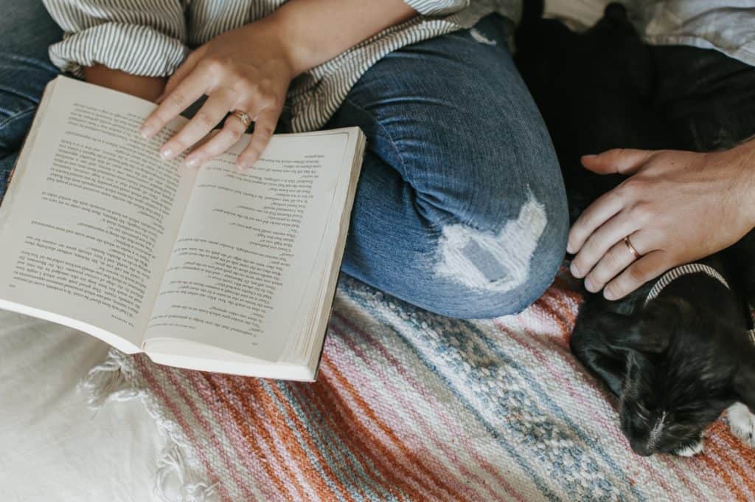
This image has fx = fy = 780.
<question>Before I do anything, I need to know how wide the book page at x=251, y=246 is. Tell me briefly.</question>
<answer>roughly 11.8 cm</answer>
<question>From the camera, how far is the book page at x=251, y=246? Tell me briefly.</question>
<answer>63.6 cm, roughly.</answer>
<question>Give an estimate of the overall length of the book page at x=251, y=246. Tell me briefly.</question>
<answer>Maybe 20.0 cm.</answer>
